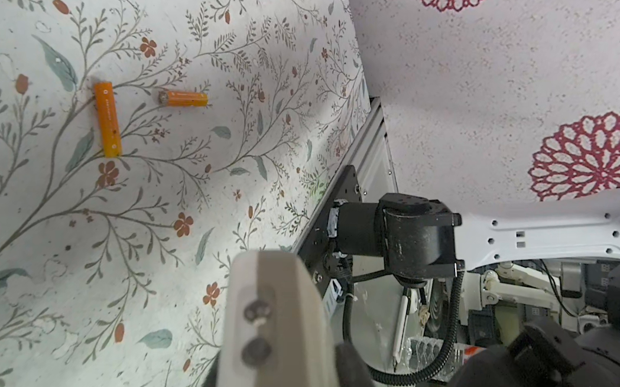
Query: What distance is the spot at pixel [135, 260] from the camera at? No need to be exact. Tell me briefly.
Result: It's roughly 0.26m from the lens.
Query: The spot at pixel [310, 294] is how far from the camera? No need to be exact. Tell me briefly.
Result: I'd estimate 0.08m.
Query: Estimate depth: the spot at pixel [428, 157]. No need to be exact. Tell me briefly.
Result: That's 0.79m.
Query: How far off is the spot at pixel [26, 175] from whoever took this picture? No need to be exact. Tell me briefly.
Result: Close to 0.20m.
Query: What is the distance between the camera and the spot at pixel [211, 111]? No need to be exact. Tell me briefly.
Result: Maybe 0.32m.
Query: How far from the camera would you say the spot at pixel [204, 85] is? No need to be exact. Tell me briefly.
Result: About 0.32m from the camera.
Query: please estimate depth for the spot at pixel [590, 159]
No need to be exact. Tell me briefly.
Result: I'd say 0.69m.
